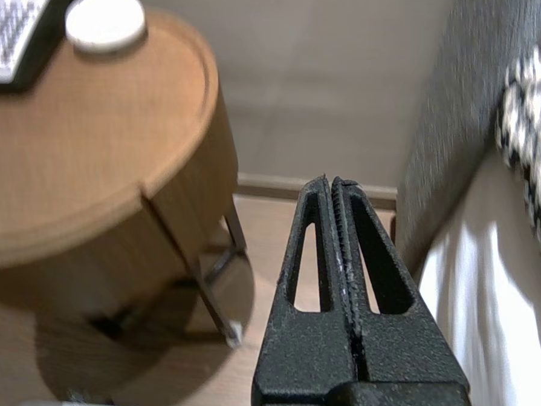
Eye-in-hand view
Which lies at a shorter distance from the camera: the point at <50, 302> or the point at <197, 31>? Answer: The point at <50, 302>.
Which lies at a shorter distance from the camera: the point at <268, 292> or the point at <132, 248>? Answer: The point at <132, 248>.
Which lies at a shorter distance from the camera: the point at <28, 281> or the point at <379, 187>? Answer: The point at <28, 281>.
